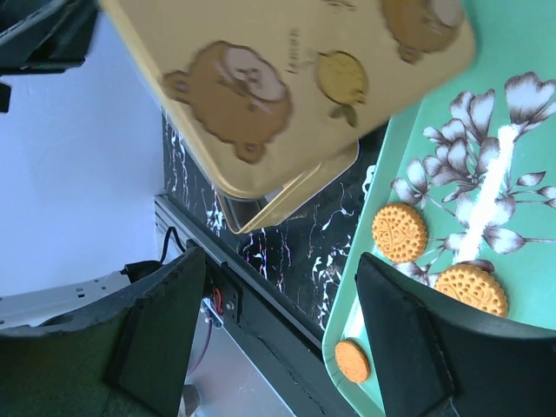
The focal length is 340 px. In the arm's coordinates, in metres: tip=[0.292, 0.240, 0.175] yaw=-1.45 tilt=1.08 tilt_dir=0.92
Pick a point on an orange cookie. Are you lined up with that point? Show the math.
Orange cookie: at (398, 228)
Going straight down, the gripper lands at: (456, 210)
Offset right in the picture ≈ -0.040 m
Offset up in the picture ≈ -0.019 m
Picture right, in the arm's axes = (cos(yaw), sin(yaw)) = (cos(-1.45), sin(-1.45)) = (0.121, -0.993)
Picture up, in the arm's axes = (-sin(yaw), cos(yaw)) = (0.993, 0.121)
Move = offset right · picture right + offset up · picture up = -0.040 · (0.121, -0.993) + (-0.019) · (0.993, 0.121) = (-0.024, 0.037) m
Goal = tip + move = (0.292, 0.240) + (-0.024, 0.037) = (0.268, 0.277) m
Distance to move = √((-0.024)² + 0.037²) = 0.044 m
Lined up (within 0.02 m)? 0.044 ≥ 0.02, so no
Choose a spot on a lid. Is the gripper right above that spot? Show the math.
Lid: at (274, 84)
Going straight down, the gripper lands at: (456, 210)
Offset right in the picture ≈ -0.034 m
Offset up in the picture ≈ 0.078 m
Picture right, in the arm's axes = (cos(yaw), sin(yaw)) = (cos(-1.45), sin(-1.45)) = (0.121, -0.993)
Picture up, in the arm's axes = (-sin(yaw), cos(yaw)) = (0.993, 0.121)
Move = offset right · picture right + offset up · picture up = -0.034 · (0.121, -0.993) + 0.078 · (0.993, 0.121) = (0.073, 0.043) m
Goal = tip + move = (0.292, 0.240) + (0.073, 0.043) = (0.365, 0.283) m
Distance to move = √(0.073² + 0.043²) = 0.085 m
Lined up (within 0.02 m)? 0.085 ≥ 0.02, so no
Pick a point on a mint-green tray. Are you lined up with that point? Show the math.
Mint-green tray: at (440, 147)
Going straight down, the gripper lands at: (456, 210)
Offset right in the picture ≈ -0.015 m
Offset up in the picture ≈ 0.044 m
Picture right, in the arm's axes = (cos(yaw), sin(yaw)) = (cos(-1.45), sin(-1.45)) = (0.121, -0.993)
Picture up, in the arm's axes = (-sin(yaw), cos(yaw)) = (0.993, 0.121)
Move = offset right · picture right + offset up · picture up = -0.015 · (0.121, -0.993) + 0.044 · (0.993, 0.121) = (0.042, 0.020) m
Goal = tip + move = (0.292, 0.240) + (0.042, 0.020) = (0.334, 0.260) m
Distance to move = √(0.042² + 0.020²) = 0.047 m
Lined up (within 0.02 m)? 0.047 ≥ 0.02, so no
